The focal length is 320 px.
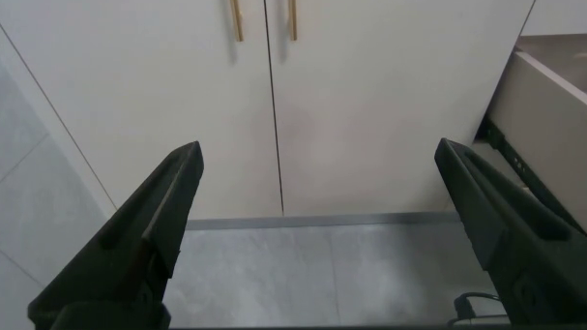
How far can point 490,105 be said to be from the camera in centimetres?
61.5

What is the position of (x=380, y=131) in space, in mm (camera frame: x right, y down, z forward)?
(178, -69, 633)

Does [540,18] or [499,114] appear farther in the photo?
[499,114]

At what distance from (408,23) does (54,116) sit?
2.159ft

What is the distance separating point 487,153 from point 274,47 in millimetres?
489

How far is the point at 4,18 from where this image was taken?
473 millimetres

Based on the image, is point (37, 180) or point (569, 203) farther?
point (37, 180)

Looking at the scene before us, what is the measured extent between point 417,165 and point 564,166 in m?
0.279

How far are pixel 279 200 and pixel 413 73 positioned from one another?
0.420 m

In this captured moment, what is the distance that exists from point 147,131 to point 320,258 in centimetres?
53.6

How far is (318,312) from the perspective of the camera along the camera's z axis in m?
0.744

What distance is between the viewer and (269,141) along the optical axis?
648 millimetres

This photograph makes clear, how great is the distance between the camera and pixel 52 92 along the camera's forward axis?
555 millimetres

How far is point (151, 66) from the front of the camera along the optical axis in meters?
0.529

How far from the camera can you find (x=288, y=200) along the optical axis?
2.549ft

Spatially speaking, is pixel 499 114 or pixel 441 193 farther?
pixel 441 193

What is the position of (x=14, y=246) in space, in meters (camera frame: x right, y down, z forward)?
(-0.489, 0.143, 0.544)

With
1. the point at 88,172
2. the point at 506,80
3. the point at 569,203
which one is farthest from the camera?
the point at 88,172

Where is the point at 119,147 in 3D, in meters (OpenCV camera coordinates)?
(-0.359, -0.036, 0.645)

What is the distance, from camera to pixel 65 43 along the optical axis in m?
0.500

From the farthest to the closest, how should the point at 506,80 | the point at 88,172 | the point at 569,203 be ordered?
the point at 88,172, the point at 506,80, the point at 569,203

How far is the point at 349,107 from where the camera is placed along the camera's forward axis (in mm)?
595

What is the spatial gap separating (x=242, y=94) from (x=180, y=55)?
4.74 inches
